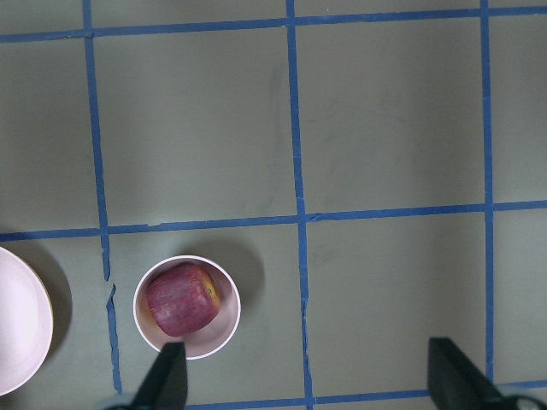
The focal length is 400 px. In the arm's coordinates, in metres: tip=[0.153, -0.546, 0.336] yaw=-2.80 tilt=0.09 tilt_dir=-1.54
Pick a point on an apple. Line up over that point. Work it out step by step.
Apple: at (183, 296)
Spot straight below the gripper: (280, 248)
Gap right in the image ~ -0.109 m
Gap up in the image ~ -0.043 m
Image right, in the arm's axes = (cos(yaw), sin(yaw)) = (cos(-2.80), sin(-2.80)) = (-0.942, -0.335)
Image up, in the arm's axes = (-sin(yaw), cos(yaw)) = (0.335, -0.942)
Move = gap right * image right + gap up * image up = -0.109 * (-0.942, -0.335) + (-0.043) * (0.335, -0.942) = (0.088, 0.077) m
Goal = tip + move = (0.153, -0.546) + (0.088, 0.077) = (0.241, -0.469) m
Distance to move = sqrt(0.088**2 + 0.077**2) = 0.117 m
Lined up to begin with (within 0.02 m)? 0.117 >= 0.02, so no
